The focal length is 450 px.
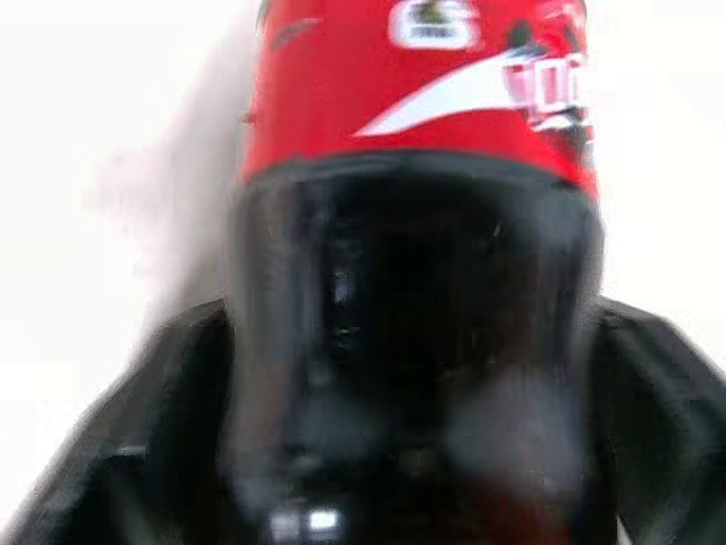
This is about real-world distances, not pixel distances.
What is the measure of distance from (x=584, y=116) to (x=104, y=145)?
106 millimetres

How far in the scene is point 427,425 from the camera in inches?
2.43

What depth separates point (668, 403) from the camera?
0.198ft

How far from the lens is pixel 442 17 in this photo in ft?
0.213

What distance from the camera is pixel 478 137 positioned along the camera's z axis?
63 mm

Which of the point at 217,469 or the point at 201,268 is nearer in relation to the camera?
the point at 217,469

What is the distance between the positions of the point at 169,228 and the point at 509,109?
7.9 cm

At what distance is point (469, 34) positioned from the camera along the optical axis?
2.56 inches

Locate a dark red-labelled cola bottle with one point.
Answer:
[413,169]

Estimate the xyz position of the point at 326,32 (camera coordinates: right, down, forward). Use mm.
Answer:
(-5, -37, 68)

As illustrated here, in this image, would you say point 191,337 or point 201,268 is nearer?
point 191,337

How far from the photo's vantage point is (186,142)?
0.111 m

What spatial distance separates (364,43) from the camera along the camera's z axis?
0.215ft

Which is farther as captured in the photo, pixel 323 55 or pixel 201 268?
pixel 201 268

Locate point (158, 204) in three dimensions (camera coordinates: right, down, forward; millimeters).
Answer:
(-47, -16, 106)

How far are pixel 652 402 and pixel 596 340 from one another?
1.3 centimetres

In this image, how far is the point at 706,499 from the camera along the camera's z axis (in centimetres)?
5.7

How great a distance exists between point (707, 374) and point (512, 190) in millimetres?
37
